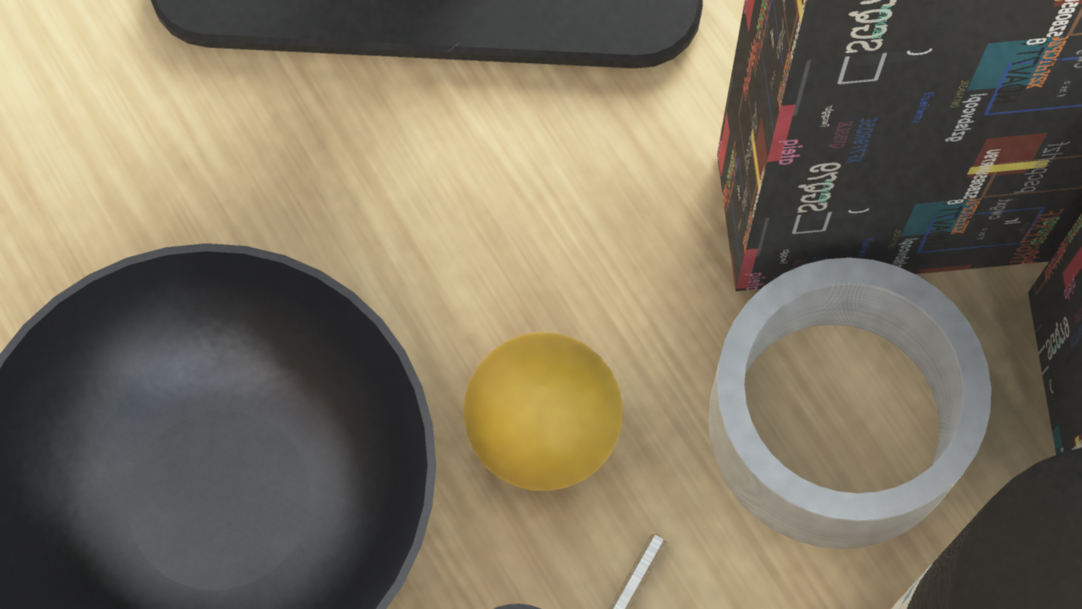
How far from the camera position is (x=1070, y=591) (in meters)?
0.437

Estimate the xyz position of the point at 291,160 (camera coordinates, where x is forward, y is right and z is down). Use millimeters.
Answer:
(765, -97, -56)

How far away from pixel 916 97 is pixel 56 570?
342 millimetres

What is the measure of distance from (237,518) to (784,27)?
28.5 centimetres

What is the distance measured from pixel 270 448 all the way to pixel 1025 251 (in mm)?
289

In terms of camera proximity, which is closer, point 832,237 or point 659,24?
point 832,237

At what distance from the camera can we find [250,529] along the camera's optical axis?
0.715 metres

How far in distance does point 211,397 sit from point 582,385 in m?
0.146

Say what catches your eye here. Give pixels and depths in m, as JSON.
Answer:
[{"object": "bowl", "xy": [210, 441], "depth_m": 0.725}]

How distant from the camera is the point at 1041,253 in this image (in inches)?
28.97

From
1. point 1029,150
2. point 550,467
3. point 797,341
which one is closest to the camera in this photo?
point 1029,150

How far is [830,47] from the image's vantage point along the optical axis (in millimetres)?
548

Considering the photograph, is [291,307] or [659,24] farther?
[659,24]

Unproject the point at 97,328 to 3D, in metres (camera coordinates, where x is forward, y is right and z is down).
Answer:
(0.712, -0.160, 0.009)

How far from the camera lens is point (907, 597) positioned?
56.6 cm

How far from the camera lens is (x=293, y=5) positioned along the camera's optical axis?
77.5 cm

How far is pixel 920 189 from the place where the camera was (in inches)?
26.00

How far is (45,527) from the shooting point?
0.702 meters
